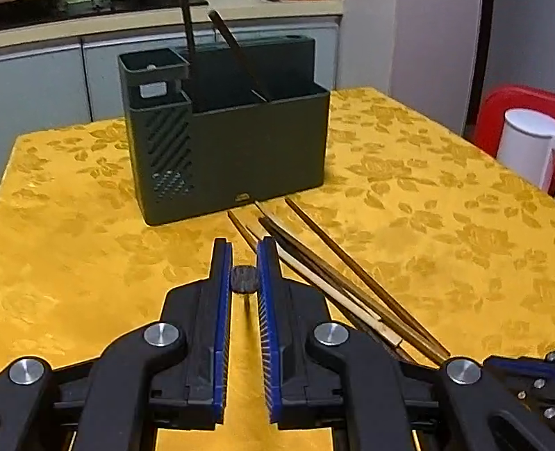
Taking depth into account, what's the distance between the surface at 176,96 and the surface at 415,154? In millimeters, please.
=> About 352 millimeters.
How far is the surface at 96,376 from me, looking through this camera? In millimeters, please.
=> About 66 millimeters.
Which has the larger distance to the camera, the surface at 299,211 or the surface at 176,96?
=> The surface at 299,211.
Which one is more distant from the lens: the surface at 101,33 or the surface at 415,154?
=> The surface at 101,33.
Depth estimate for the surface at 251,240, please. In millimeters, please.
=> About 410 millimeters.
